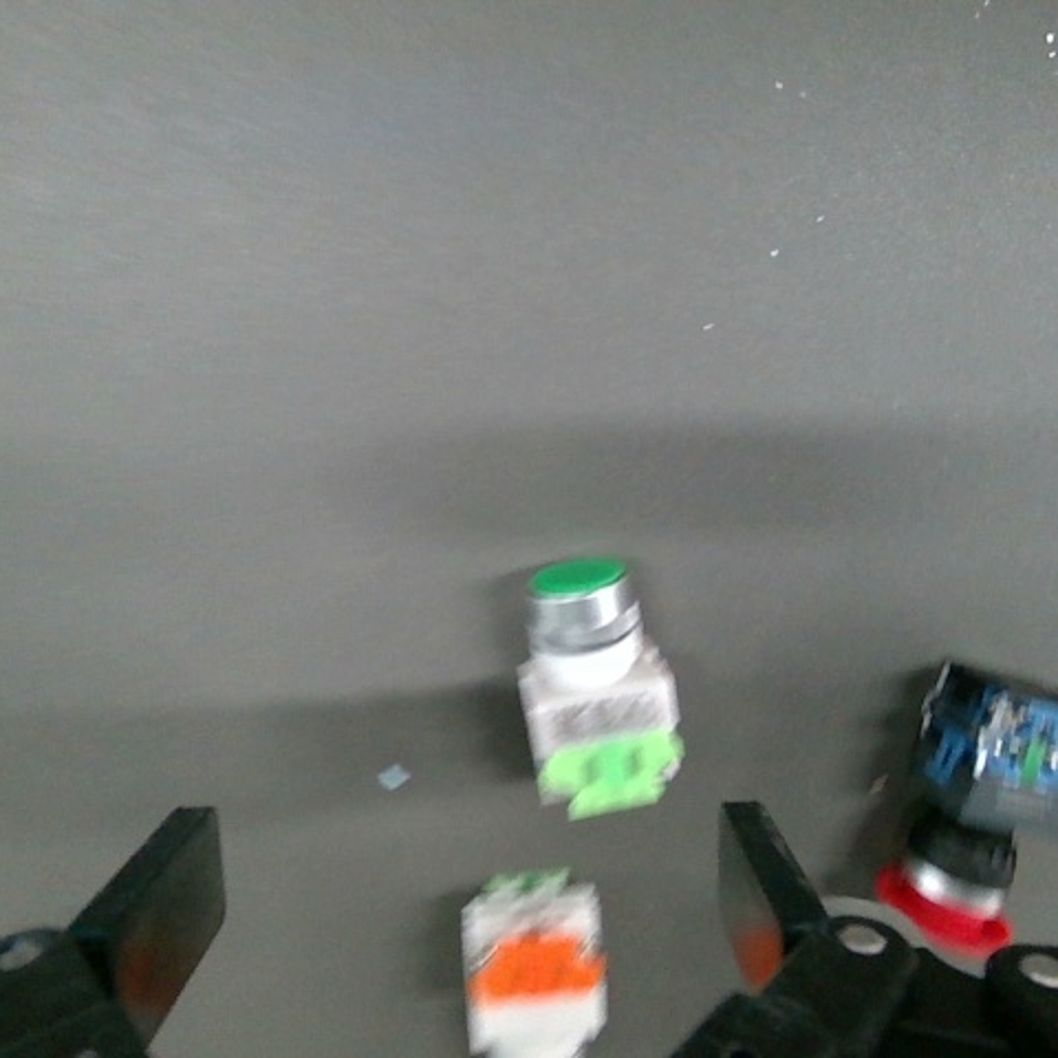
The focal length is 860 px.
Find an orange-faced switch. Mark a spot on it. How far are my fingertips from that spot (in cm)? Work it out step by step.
Where the fingertips would meet: at (473, 861), depth ≈ 16.4 cm
Orange-faced switch: at (536, 986), depth ≈ 23.8 cm
Ahead = object depth − fingertip depth = 23.8 − 16.4 = 7.4 cm
Right of the fingertips ≈ 1.3 cm
Down from the fingertips ≈ 6.3 cm
Total distance = √(ahead² + right² + down²) = √(7.4² + 1.3² + 6.3²) = 9.8 cm
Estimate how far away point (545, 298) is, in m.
0.22
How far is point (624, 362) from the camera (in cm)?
22.6
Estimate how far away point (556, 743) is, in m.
0.22
